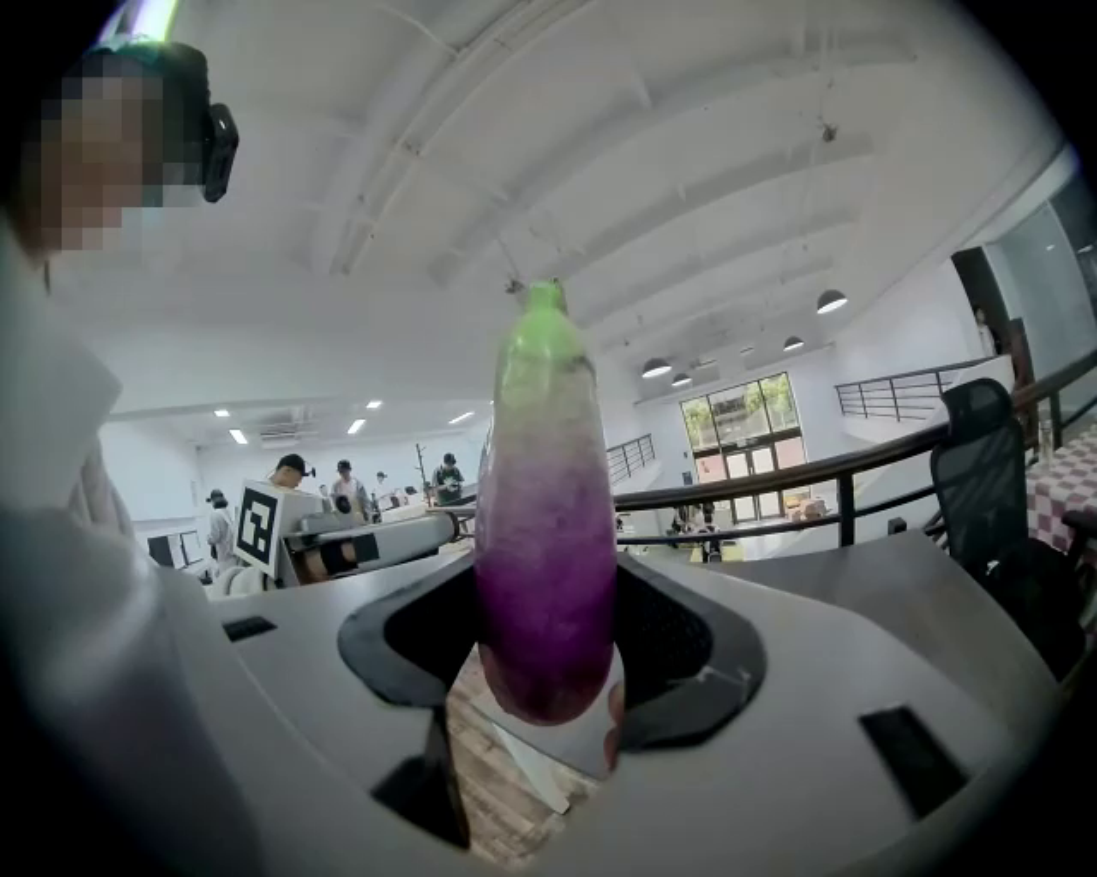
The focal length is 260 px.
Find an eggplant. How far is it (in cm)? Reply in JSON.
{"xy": [544, 516], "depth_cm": 8.0}
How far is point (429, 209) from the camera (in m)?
2.021
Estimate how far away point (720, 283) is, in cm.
456.5
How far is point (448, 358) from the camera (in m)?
3.197
